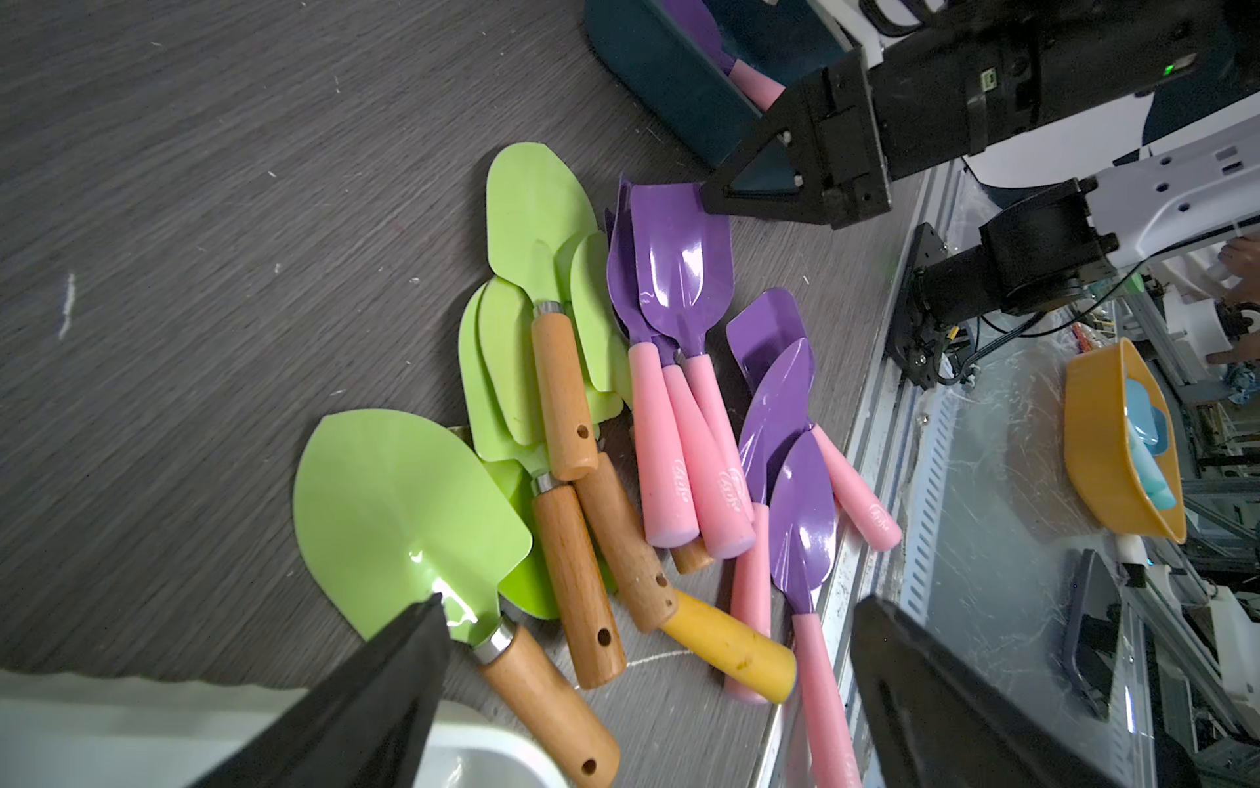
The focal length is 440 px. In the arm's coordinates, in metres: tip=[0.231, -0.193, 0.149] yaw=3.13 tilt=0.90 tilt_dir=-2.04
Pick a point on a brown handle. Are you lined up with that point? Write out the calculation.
Brown handle: pixel (592, 635)
Spot straight below the gripper: (512, 581)
Gap right in the picture ≈ 0.030 m
Gap up in the picture ≈ -0.020 m
Picture right, in the arm's axes = (cos(yaw), sin(yaw)) = (cos(3.13), sin(3.13)) = (-1.000, 0.012)
Picture up, in the arm's axes = (-sin(yaw), cos(yaw)) = (-0.012, -1.000)
Move = gap right * picture right + gap up * picture up = 0.030 * (-1.000, 0.012) + (-0.020) * (-0.012, -1.000) = (-0.030, 0.020) m
Goal = tip + move = (0.231, -0.193) + (-0.030, 0.020) = (0.201, -0.173) m
Length of the move = sqrt((-0.030)^2 + 0.020^2) = 0.036 m
Lined up (within 0.02 m)? 0.036 >= 0.02, so no
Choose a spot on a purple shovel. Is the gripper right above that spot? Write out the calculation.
Purple shovel: pixel (684, 261)
Spot straight below the gripper: (512, 581)
Gap right in the picture ≈ 0.089 m
Gap up in the picture ≈ 0.169 m
Picture right, in the arm's axes = (cos(yaw), sin(yaw)) = (cos(3.13), sin(3.13)) = (-1.000, 0.012)
Picture up, in the arm's axes = (-sin(yaw), cos(yaw)) = (-0.012, -1.000)
Move = gap right * picture right + gap up * picture up = 0.089 * (-1.000, 0.012) + 0.169 * (-0.012, -1.000) = (-0.091, -0.168) m
Goal = tip + move = (0.231, -0.193) + (-0.091, -0.168) = (0.140, -0.361) m
Length of the move = sqrt((-0.091)^2 + (-0.168)^2) = 0.191 m
Lined up (within 0.02 m)? 0.191 >= 0.02, so no
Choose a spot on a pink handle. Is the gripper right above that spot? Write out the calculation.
Pink handle: pixel (881, 532)
Spot straight below the gripper: (512, 581)
Gap right in the picture ≈ 0.259 m
Gap up in the picture ≈ 0.018 m
Picture right, in the arm's axes = (cos(yaw), sin(yaw)) = (cos(3.13), sin(3.13)) = (-1.000, 0.012)
Picture up, in the arm's axes = (-sin(yaw), cos(yaw)) = (-0.012, -1.000)
Move = gap right * picture right + gap up * picture up = 0.259 * (-1.000, 0.012) + 0.018 * (-0.012, -1.000) = (-0.259, -0.015) m
Goal = tip + move = (0.231, -0.193) + (-0.259, -0.015) = (-0.028, -0.208) m
Length of the move = sqrt((-0.259)^2 + (-0.015)^2) = 0.259 m
Lined up (within 0.02 m)? 0.259 >= 0.02, so no
